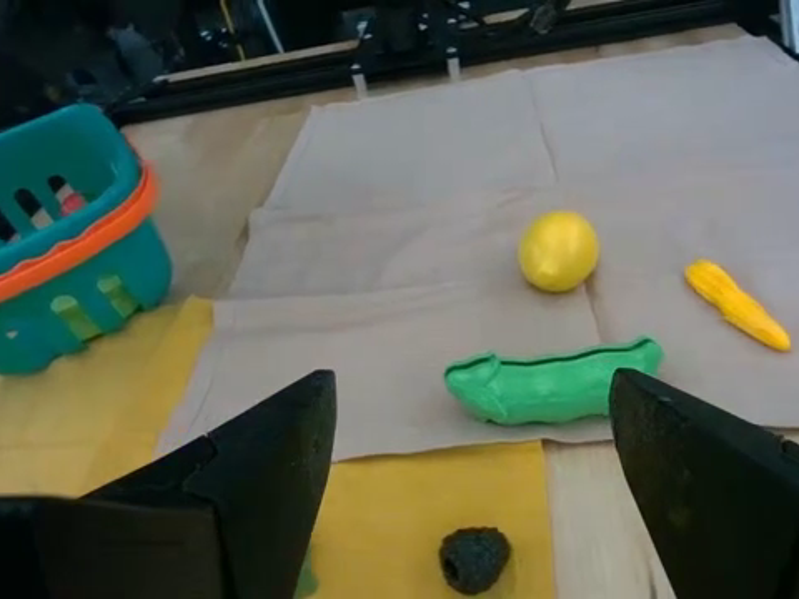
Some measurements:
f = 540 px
Question: Suppose a haze effect is added that grows stronger toward the top of the picture; which of the green pea pod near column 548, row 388 or the yellow pepper near column 708, row 277 looks hazier?
(A) the yellow pepper
(B) the green pea pod
Answer: (A)

Question: To put a marker next to the yellow pepper near column 708, row 277 on the side nearest the green pea pod, should it go on the right or left of the yellow pepper near column 708, row 277 in the photo?
(A) left
(B) right
Answer: (A)

Question: If a person has spotted the yellow pepper near column 708, row 277, is looking leftward in the picture the right advice for finding the green pea pod?
(A) yes
(B) no
Answer: (A)

Question: Sliding a ruler held flat across the picture from its top edge downward, which of the green pea pod or the yellow pepper near column 708, row 277 does the ruler reach first?
(A) the green pea pod
(B) the yellow pepper
Answer: (B)

